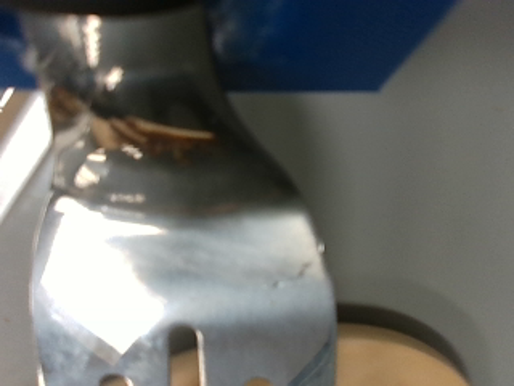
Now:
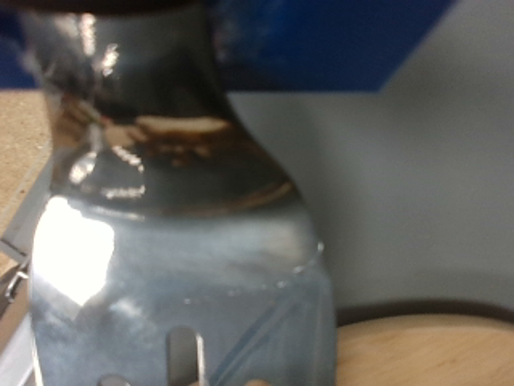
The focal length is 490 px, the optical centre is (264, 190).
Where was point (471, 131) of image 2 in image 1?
[367, 139]
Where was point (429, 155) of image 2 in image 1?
[324, 165]
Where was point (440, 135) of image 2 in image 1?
[336, 145]
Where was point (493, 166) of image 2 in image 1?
[389, 175]
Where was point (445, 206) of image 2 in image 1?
[339, 216]
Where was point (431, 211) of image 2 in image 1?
[325, 221]
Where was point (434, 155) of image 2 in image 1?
[329, 165]
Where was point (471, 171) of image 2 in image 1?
[366, 180]
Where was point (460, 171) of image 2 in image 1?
[355, 180]
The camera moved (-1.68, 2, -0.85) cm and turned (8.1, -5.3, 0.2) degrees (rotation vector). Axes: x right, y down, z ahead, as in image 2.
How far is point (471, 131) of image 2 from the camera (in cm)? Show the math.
Match in image 1: (367, 139)
Lens distortion: small
Corrected for the turn = (367, 139) rotated by (-8.1, 5.3, -0.2) degrees = (415, 208)
Shift in y = 208 - 131 = 77 px
Pixels from centre = 208 - 190 = 18 px
Depth = (focal length · move down - pixels from centre · move ahead) / shift = (490 · 2 - 18 · (-0.85)) / 77 = (980 - (-15.3)) / 77 = 995.3 / 77 = 12.9 cm
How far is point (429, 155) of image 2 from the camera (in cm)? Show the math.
Match in image 1: (324, 165)
Lens distortion: small
Corrected for the turn = (324, 165) rotated by (-8.1, 5.3, -0.2) degrees = (371, 234)
Shift in y = 234 - 155 = 79 px
Pixels from centre = 234 - 190 = 44 px
Depth = (focal length · move down - pixels from centre · move ahead) / shift = (490 · 2 - 44 · (-0.85)) / 79 = (980 - (-37.4)) / 79 = 1017.4 / 79 = 12.9 cm
